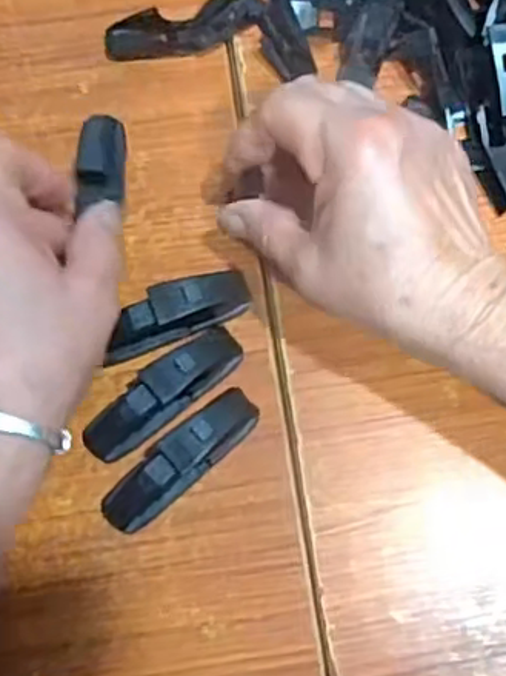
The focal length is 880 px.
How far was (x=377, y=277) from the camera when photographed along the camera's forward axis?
32.3 cm

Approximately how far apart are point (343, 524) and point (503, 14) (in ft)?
0.81

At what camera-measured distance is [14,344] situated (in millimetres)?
317

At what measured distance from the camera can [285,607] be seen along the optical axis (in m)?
0.36

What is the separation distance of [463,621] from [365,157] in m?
0.19

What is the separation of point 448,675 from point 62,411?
188 mm

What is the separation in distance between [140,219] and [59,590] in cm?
16.8

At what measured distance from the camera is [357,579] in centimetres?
36.4

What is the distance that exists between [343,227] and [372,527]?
131 mm

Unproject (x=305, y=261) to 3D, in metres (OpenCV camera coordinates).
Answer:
(0.021, -0.029, 0.342)

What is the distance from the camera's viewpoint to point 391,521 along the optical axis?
1.212 ft

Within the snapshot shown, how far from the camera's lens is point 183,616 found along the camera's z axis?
0.37 m

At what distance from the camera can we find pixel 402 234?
31.7cm

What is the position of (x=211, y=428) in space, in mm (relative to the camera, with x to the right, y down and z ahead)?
(-16, 38, 366)

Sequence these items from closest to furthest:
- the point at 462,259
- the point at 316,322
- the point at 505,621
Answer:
the point at 462,259 → the point at 505,621 → the point at 316,322

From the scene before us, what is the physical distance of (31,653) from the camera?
364mm

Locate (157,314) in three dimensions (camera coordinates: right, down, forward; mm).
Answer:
(-39, -9, 377)

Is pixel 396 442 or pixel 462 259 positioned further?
pixel 396 442

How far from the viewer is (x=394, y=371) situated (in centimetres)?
38.9

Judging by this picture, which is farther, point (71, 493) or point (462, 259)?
point (71, 493)

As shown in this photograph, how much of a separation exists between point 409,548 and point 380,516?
0.060 feet

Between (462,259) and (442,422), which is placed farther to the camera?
(442,422)

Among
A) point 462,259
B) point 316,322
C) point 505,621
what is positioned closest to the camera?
point 462,259
